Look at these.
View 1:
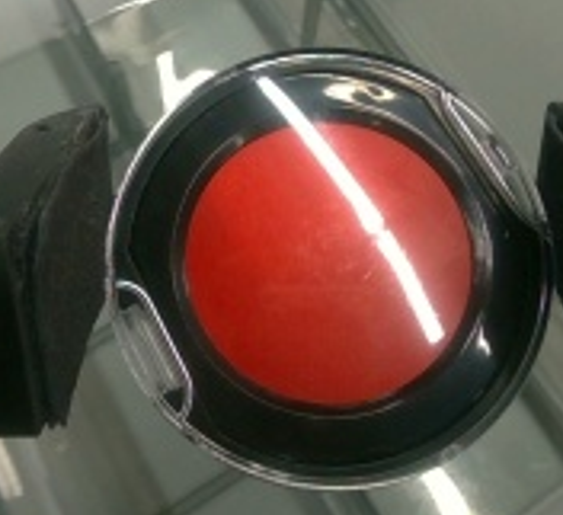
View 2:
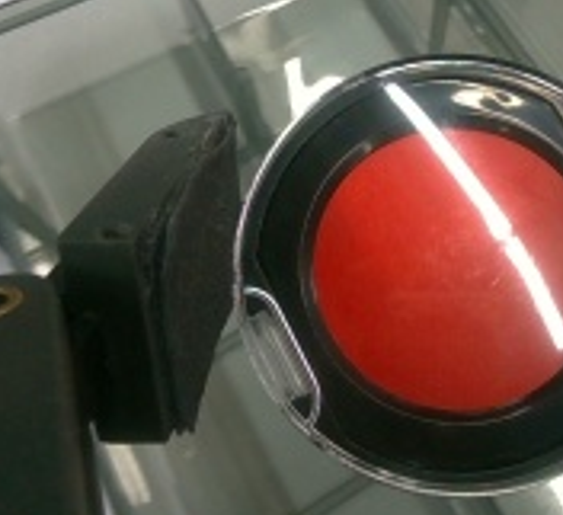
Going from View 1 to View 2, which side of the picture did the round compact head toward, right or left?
Right.

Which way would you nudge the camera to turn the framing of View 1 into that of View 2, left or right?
Left.

